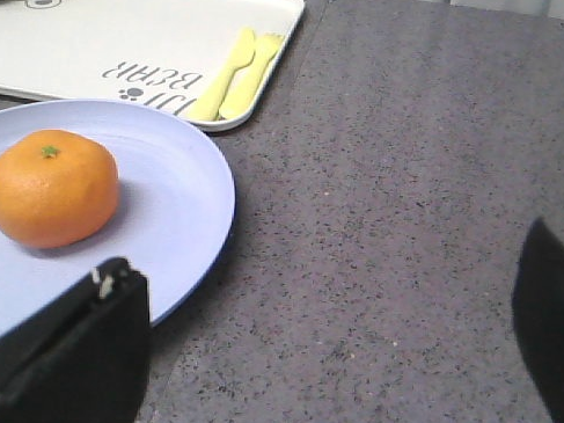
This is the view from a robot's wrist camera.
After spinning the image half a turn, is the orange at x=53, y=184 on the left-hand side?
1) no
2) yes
1

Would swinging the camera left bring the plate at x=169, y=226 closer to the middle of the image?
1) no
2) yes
2

